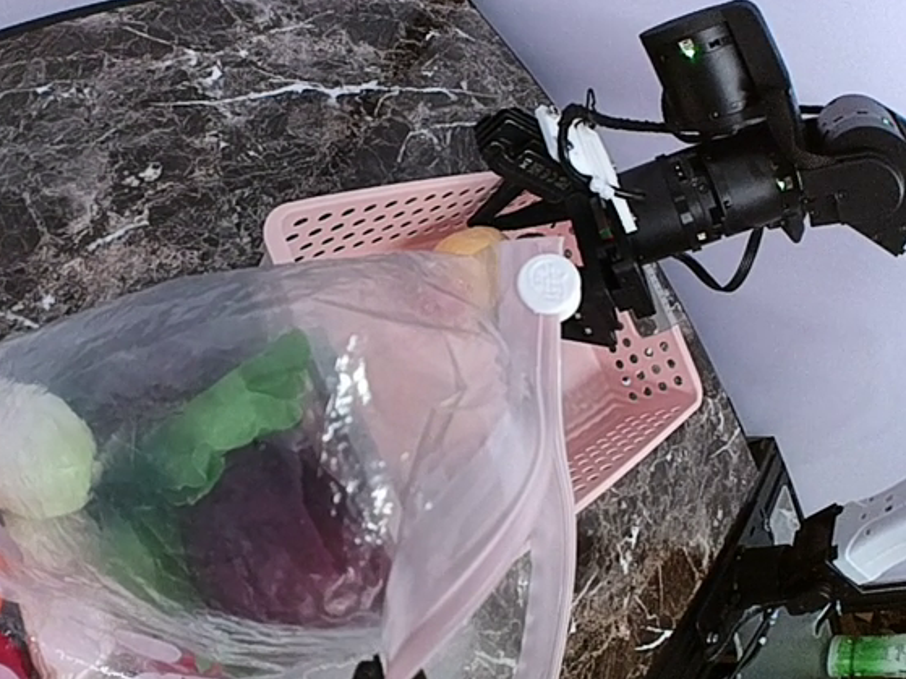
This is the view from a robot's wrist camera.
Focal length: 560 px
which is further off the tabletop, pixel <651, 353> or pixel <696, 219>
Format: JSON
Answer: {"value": "pixel <696, 219>"}
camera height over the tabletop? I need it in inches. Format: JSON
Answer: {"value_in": 12.0}
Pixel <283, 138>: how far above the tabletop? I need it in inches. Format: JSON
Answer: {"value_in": 0.0}
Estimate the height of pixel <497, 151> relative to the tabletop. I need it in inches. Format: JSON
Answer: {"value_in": 6.0}
